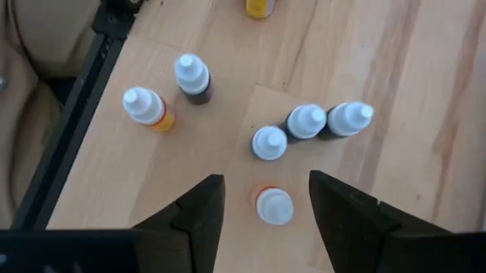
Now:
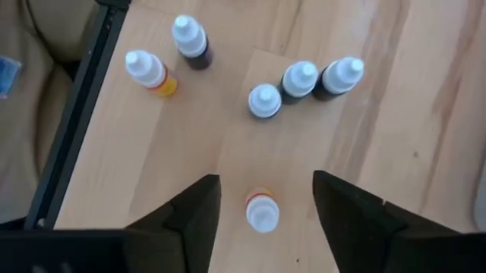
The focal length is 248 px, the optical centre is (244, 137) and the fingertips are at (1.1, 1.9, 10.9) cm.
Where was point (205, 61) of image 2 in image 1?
[206, 97]
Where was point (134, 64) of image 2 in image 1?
[133, 102]
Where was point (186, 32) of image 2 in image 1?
[190, 72]
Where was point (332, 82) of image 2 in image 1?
[340, 126]
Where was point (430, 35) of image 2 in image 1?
[427, 77]
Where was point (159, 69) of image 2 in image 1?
[158, 107]
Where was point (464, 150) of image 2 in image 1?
[465, 192]
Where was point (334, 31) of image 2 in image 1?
[336, 70]
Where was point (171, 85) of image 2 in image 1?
[169, 121]
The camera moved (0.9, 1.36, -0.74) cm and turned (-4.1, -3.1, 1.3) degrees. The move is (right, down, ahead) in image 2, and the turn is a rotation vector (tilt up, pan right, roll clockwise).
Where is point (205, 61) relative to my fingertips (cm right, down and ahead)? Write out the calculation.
In image 1: (206, 97)
Lens distortion: small
Corrected for the turn = (206, 97) rotated by (4.1, 3.1, -1.3) degrees = (218, 80)
Disparity in y = 80 − 61 = 19 px
Pixels from centre = 80 − 137 = -57 px
Depth = (focal length × move down − pixels from centre × move ahead) ÷ disparity = (248 × 1.36 − (-57) × (-0.74)) ÷ 19 = (337.28 − 42.18) ÷ 19 = 295.1 ÷ 19 = 15.5 cm
Right of the camera = (x − centre x) × depth ÷ focal length = (205 − 244) × 15.5 ÷ 248 = -2.4 cm
Down from the camera = (y − centre y) × depth ÷ focal length = (61 − 137) × 15.5 ÷ 248 = -4.8 cm
From the fingertips = (right, down, depth) − fingertips = (-2.4, -4.8, 15.5) − (1.1, 1.9, 10.9) = (-3.5, -6.7, 4.6) cm
Would the fingertips close on that exact spot? no
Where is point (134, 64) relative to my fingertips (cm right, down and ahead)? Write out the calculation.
In image 1: (133, 102)
Lens distortion: small
Corrected for the turn = (133, 102) rotated by (4.1, 3.1, -1.3) degrees = (147, 87)
Disparity in y = 87 − 64 = 23 px
Pixels from centre = 87 − 137 = -50 px
Depth = (focal length × move down − pixels from centre × move ahead) ÷ disparity = (248 × 1.36 − (-50) × (-0.74)) ÷ 23 = (337.28 − 37) ÷ 23 = 300.28 ÷ 23 = 13.1 cm
Right of the camera = (x − centre x) × depth ÷ focal length = (134 − 244) × 13.1 ÷ 248 = -5.8 cm
Down from the camera = (y − centre y) × depth ÷ focal length = (64 − 137) × 13.1 ÷ 248 = -3.9 cm
From the fingertips = (right, down, depth) − fingertips = (-5.8, -3.9, 13.1) − (1.1, 1.9, 10.9) = (-6.9, -5.8, 2.2) cm
Would the fingertips close on that exact spot? no
